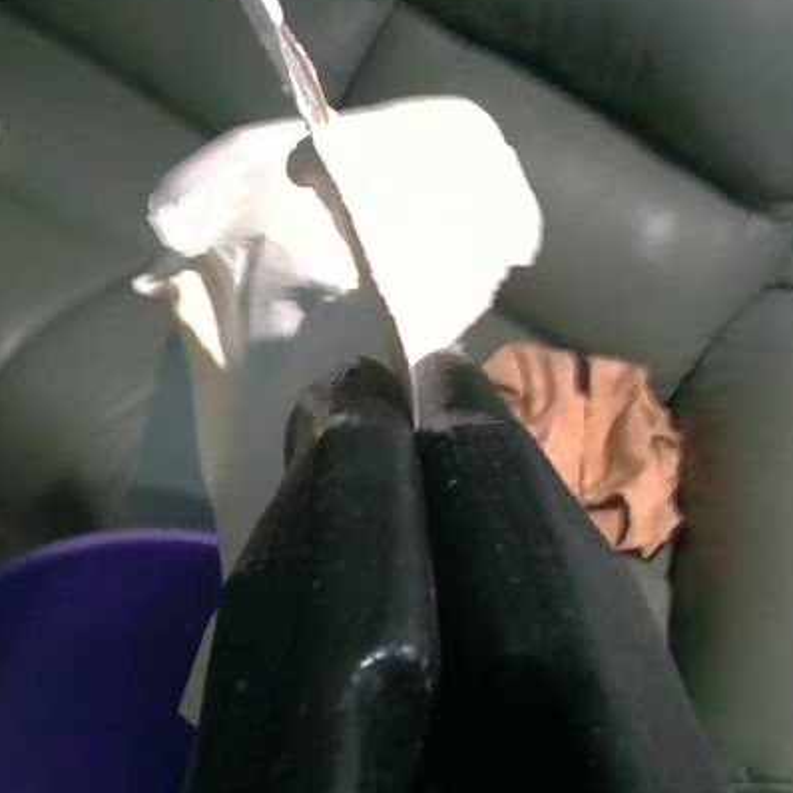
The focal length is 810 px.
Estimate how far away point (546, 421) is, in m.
0.724
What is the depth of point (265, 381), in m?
0.133
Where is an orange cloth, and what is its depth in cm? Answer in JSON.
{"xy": [592, 433], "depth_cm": 73.9}
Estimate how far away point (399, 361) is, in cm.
10.1
